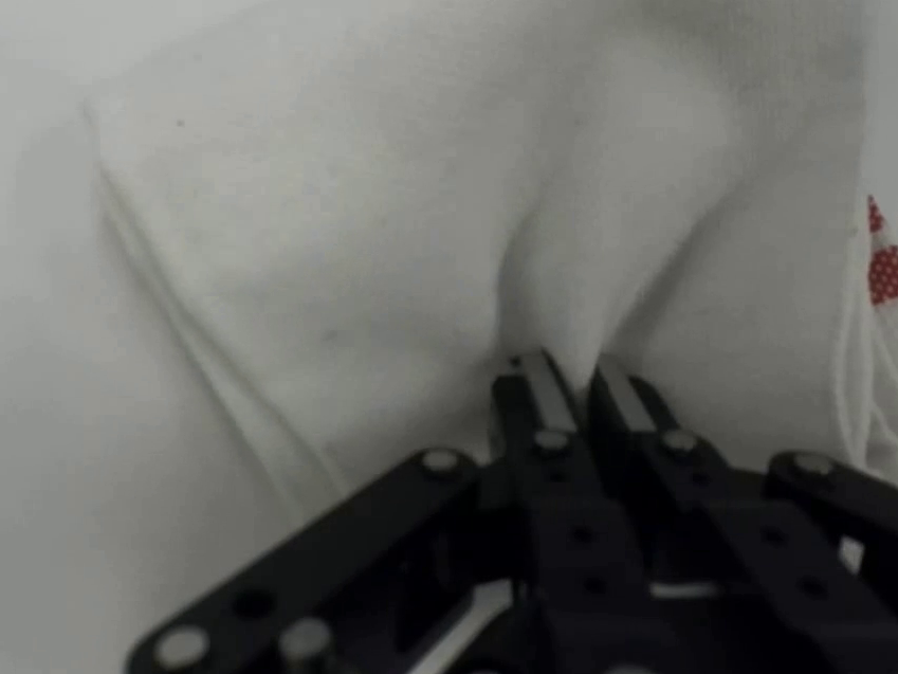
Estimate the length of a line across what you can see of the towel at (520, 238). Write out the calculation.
Physical span ≈ 17.1 cm
Opposite edges: (123, 238), (891, 238)
Span in pixels = 891 - 123 = 768 px
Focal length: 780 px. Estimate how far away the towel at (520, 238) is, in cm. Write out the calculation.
Depth = focal length * physical span / span in pixels = 780 * 17.1 / 768 = 17.4 cm
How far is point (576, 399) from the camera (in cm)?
16.2
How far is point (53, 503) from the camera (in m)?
0.184
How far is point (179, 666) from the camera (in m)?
0.084
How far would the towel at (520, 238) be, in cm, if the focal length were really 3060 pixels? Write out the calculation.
Depth = focal length * physical span / span in pixels = 3060 * 17.1 / 768 = 68.1 cm
